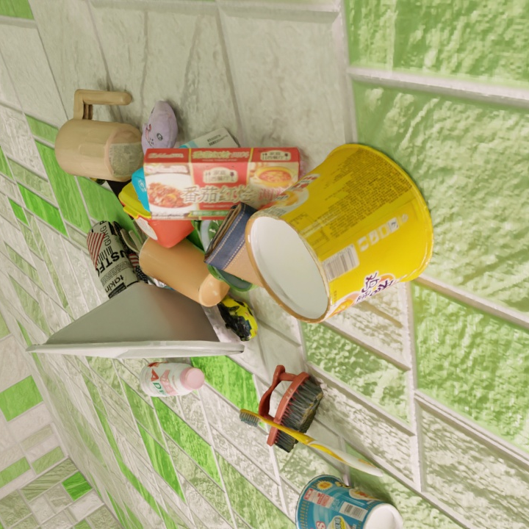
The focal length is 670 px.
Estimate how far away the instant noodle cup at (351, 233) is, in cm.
59.1
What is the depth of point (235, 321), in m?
0.906
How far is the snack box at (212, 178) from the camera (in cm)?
68.2
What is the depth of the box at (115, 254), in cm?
115.1
